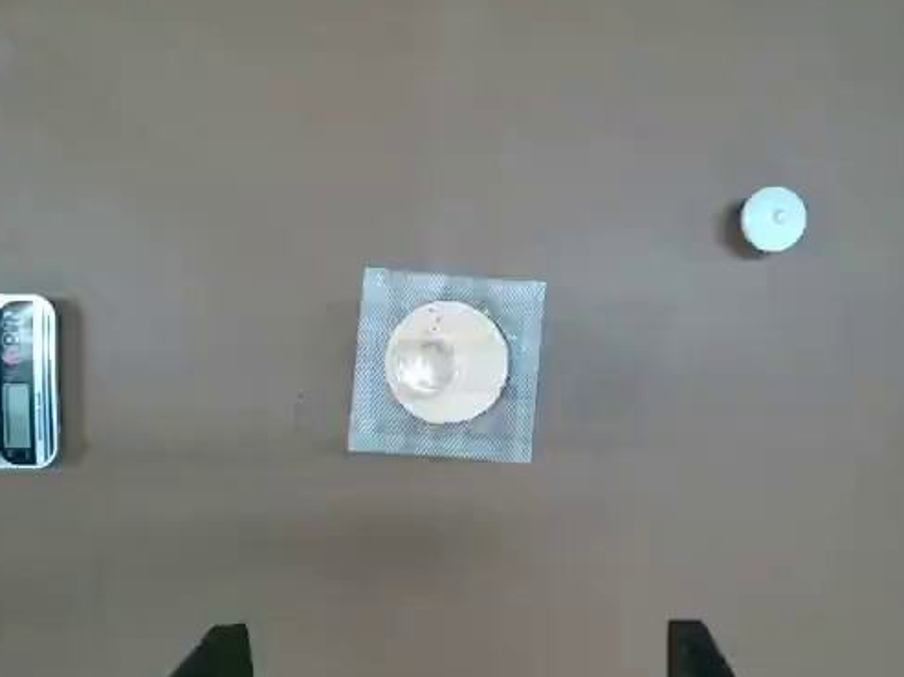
Q: Would moving the gripper 200 mm in its pointing direction leave it still before the little stand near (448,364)? Return a boolean.
A: true
Q: wrist camera: gripper needs up or down to point at the little stand?
A: up
Q: How far is the little stand displaced sideways from the gripper fingers?
A: 30 mm to the left
